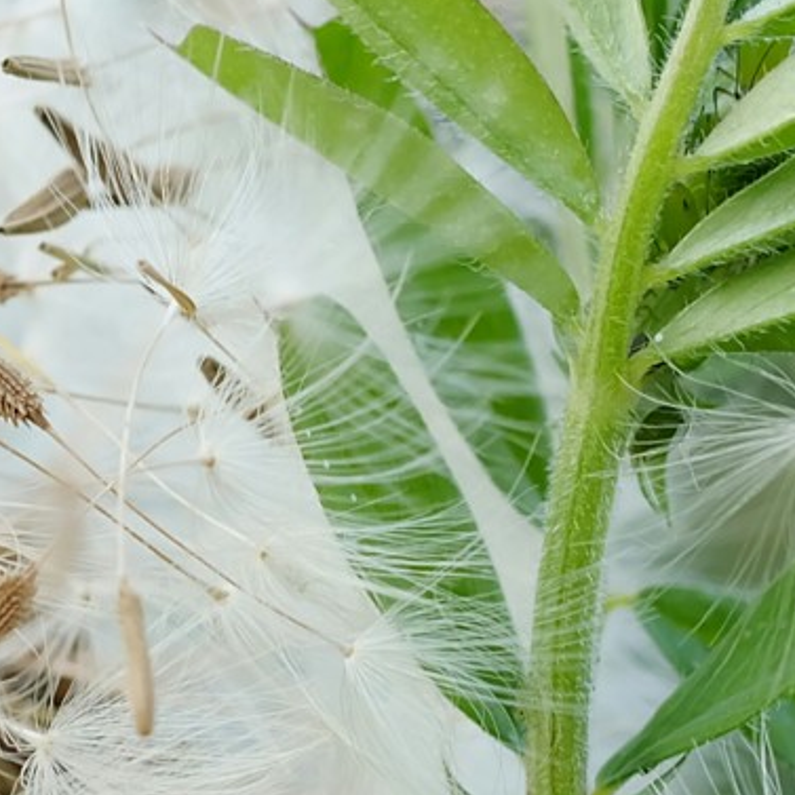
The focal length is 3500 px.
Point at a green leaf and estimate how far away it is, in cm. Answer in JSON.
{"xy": [399, 515], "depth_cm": 7.8}
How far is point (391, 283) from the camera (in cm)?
8.0
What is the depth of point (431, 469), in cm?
7.9
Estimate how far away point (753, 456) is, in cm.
7.9
